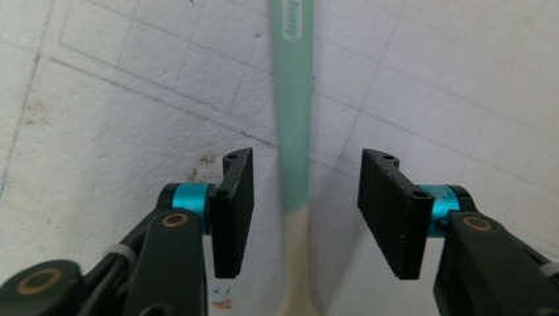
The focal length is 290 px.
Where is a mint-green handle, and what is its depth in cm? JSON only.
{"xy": [292, 20], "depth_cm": 10.6}
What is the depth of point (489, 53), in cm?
10.7
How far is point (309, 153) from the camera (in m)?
0.11
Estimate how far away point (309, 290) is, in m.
0.12
